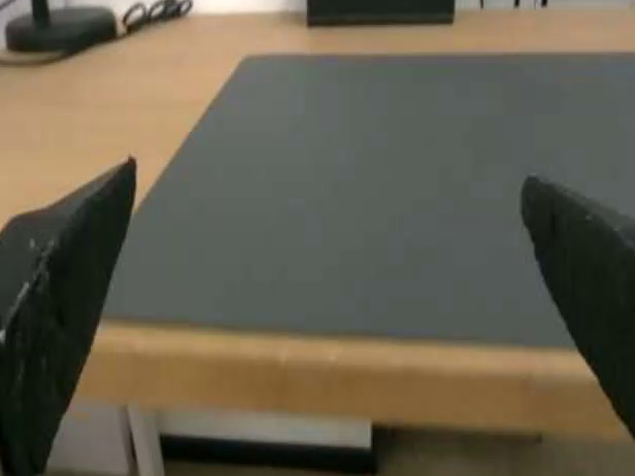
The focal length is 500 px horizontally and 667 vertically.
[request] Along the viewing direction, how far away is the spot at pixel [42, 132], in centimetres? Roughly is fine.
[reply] 42
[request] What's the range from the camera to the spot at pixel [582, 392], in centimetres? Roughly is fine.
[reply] 22
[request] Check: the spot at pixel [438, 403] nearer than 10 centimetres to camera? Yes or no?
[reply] no
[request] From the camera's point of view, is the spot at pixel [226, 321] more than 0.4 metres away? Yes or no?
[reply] no
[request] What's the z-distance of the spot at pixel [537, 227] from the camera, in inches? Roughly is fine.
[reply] 5
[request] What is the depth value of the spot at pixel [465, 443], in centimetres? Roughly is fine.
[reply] 120
